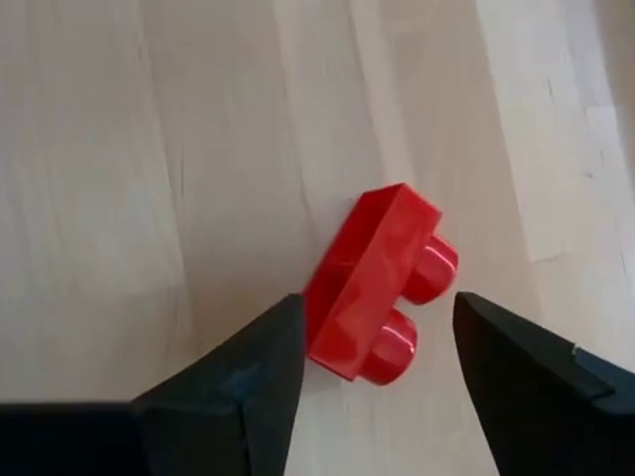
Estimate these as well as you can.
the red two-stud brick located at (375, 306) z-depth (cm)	13.6
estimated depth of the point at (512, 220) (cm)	18.4
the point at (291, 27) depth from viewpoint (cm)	16.8
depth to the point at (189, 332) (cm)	14.9
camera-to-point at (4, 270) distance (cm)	13.8
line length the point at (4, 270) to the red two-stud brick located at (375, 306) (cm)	11.8
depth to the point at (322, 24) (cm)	17.2
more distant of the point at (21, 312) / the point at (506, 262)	point at (506, 262)
